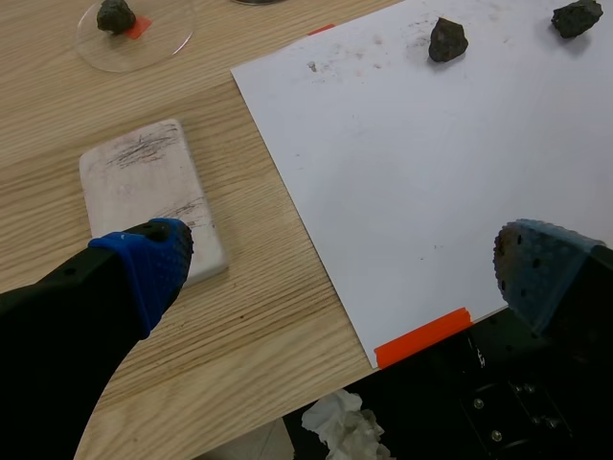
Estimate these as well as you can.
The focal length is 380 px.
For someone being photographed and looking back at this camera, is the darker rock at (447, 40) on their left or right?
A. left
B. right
A
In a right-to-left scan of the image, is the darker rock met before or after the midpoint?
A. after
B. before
B
